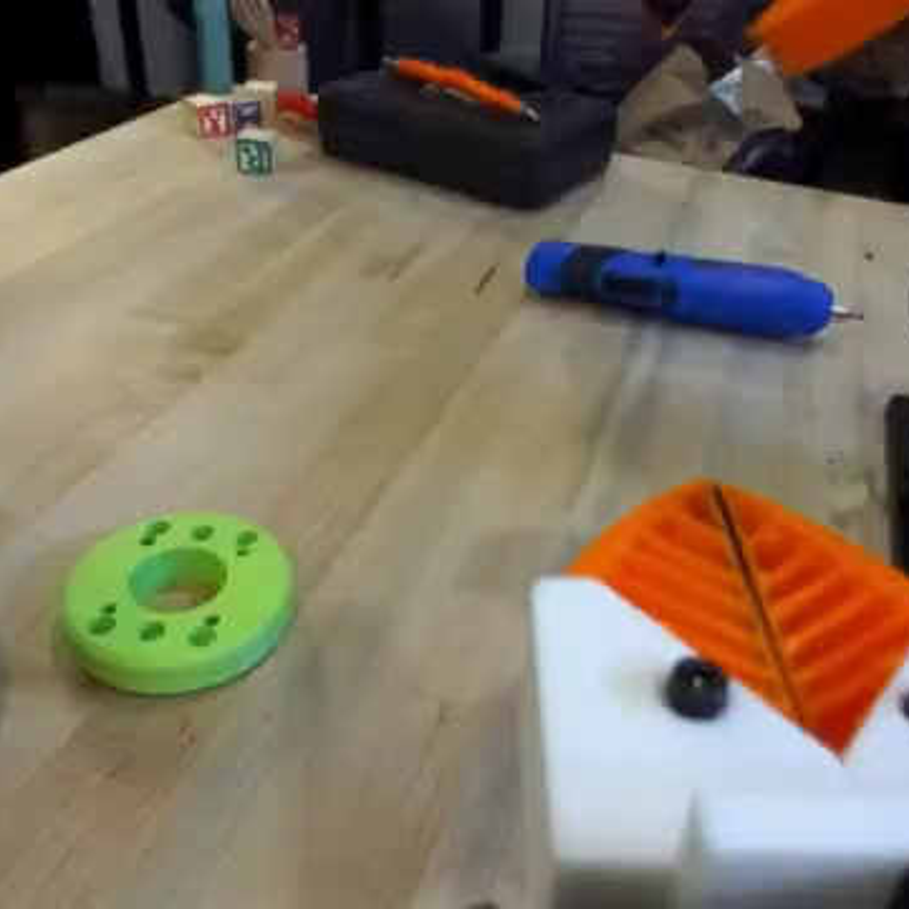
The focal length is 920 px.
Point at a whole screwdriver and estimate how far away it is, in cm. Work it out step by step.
Location: (675, 289)
Edges: (527, 272), (835, 310)
Span in pixels = √((835 - 527)² + (310 - 272)²) = 310 px
True span ≈ 20.4 cm
Distance from the camera = focal length × true span / span in pixels = 920 × 20.4 / 310 = 60.5 cm
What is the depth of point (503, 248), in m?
0.709
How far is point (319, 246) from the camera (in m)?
0.686
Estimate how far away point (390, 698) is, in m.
0.352
